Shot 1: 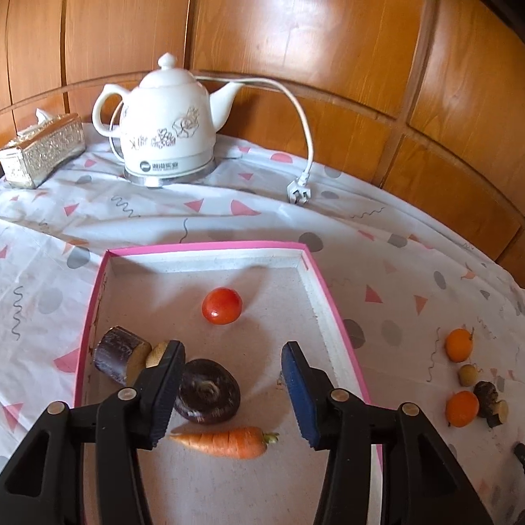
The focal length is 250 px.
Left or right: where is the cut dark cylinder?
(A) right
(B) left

(B)

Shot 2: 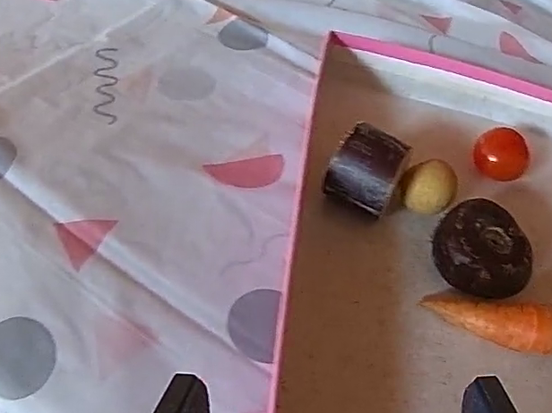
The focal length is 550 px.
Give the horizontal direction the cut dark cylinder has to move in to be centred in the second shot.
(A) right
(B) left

(B)

